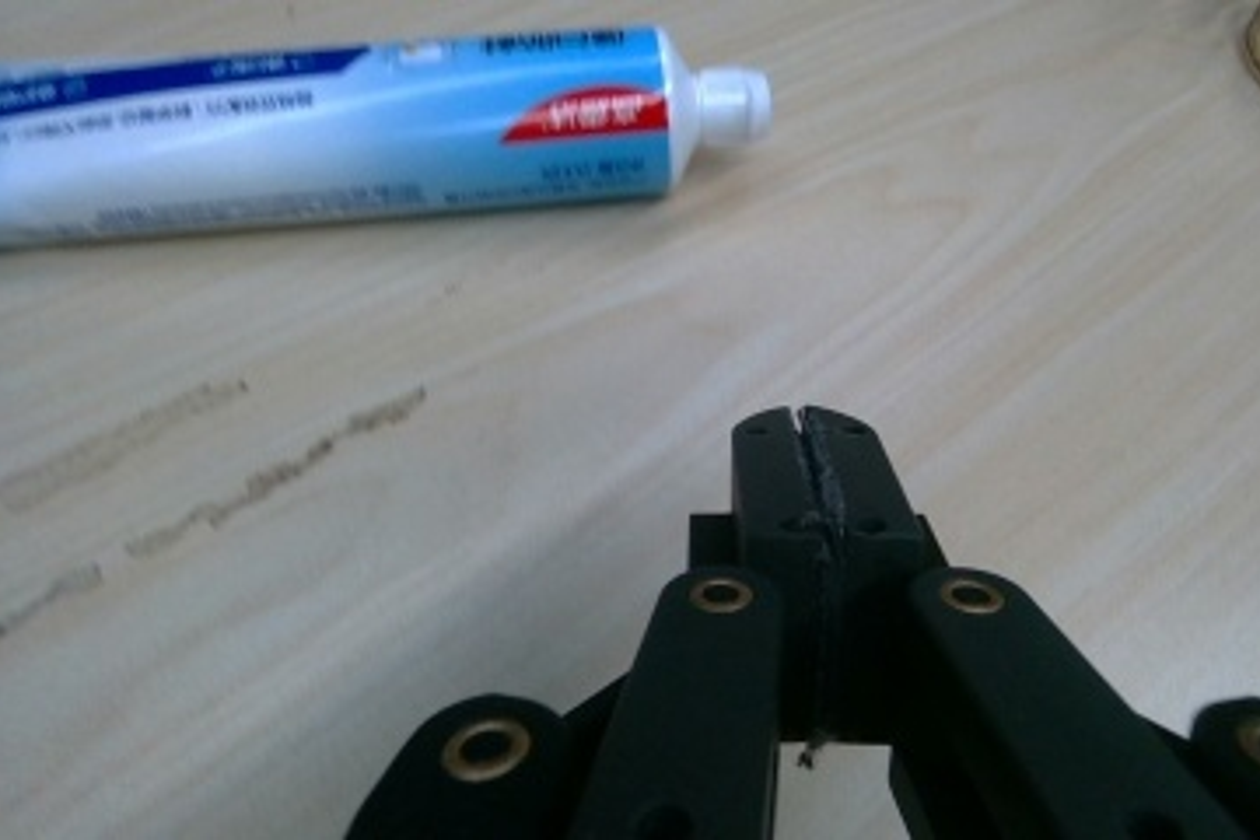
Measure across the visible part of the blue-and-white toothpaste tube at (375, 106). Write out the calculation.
True size ≈ 3.6 cm
Endpoints: (372, 46), (382, 213)
Apparent size = √((382 − 372)² + (213 − 46)²) = 167 px
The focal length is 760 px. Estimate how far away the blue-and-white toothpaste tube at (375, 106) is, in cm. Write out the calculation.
Distance = focal length × true size ÷ apparent size = 760 × 3.6 ÷ 167 = 16.4 cm
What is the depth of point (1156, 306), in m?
0.202
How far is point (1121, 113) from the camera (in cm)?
23.9
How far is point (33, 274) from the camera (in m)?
0.167
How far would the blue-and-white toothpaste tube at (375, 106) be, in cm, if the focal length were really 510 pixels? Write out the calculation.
Distance = focal length × true size ÷ apparent size = 510 × 3.6 ÷ 167 = 11.0 cm
